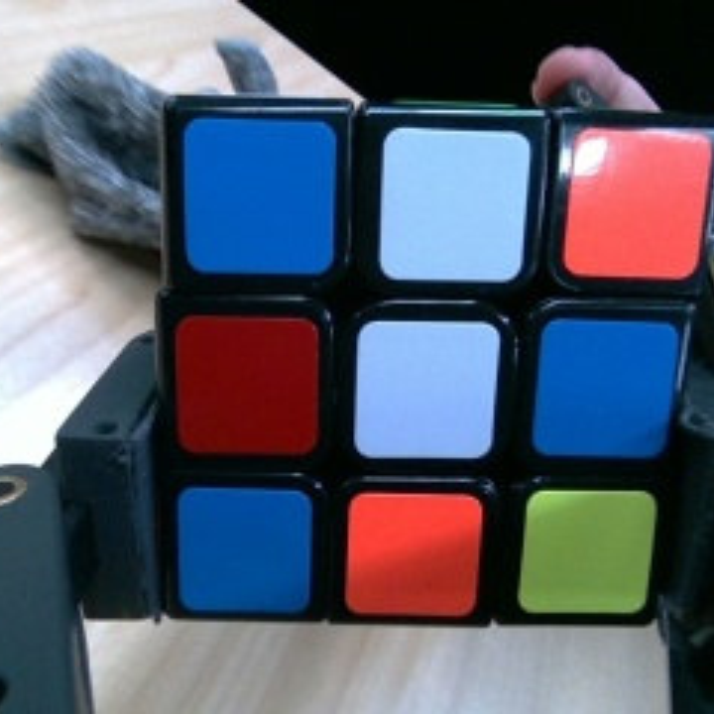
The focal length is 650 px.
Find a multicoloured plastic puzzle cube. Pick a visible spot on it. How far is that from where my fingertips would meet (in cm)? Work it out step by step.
Where the fingertips would meet: at (378, 399), depth: about 11.4 cm
Multicoloured plastic puzzle cube: at (435, 257), depth: about 7.4 cm
Forward = object depth - fingertip depth = 7.4 - 11.4 = -4.0 cm
Right of the fingertips: about 0.3 cm
Down from the fingertips: about -1.9 cm
Straight-line distance = sqrt(forward^2 + right^2 + down^2) = sqrt((-4.0)^2 + 0.3^2 + (-1.9)^2) = 4.4 cm
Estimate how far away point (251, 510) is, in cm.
8.1
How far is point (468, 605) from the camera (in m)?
0.083
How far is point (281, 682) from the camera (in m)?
0.169
